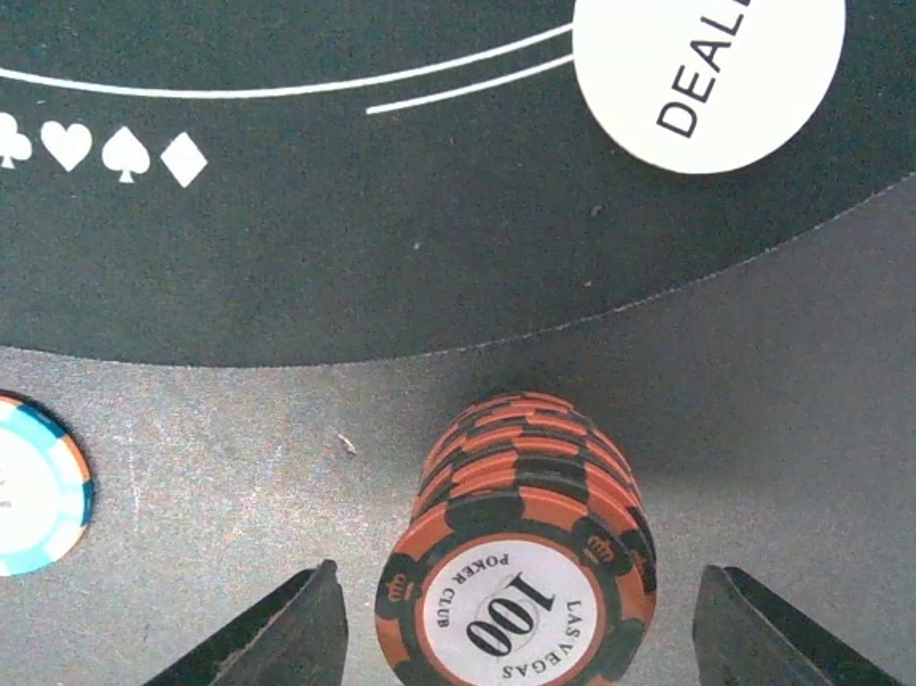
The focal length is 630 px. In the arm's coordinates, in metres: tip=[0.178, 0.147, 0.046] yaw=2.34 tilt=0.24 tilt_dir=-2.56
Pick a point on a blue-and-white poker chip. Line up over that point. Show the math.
Blue-and-white poker chip: pixel (43, 470)
Where the gripper would land: (521, 600)
Gap right in the image ~ -0.096 m
Gap up in the image ~ 0.010 m
Image right, in the arm's axes = (cos(yaw), sin(yaw)) = (cos(2.34), sin(2.34)) = (-0.696, 0.718)
Image up, in the arm's axes = (-sin(yaw), cos(yaw)) = (-0.718, -0.696)
Move = gap right * image right + gap up * image up = -0.096 * (-0.696, 0.718) + 0.010 * (-0.718, -0.696) = (0.060, -0.076) m
Target = tip + move = (0.178, 0.147) + (0.060, -0.076) = (0.238, 0.071) m
Length of the move = sqrt(0.060**2 + (-0.076)**2) = 0.097 m
Lined up before the move (within 0.02 m)? 0.097 >= 0.02, so no
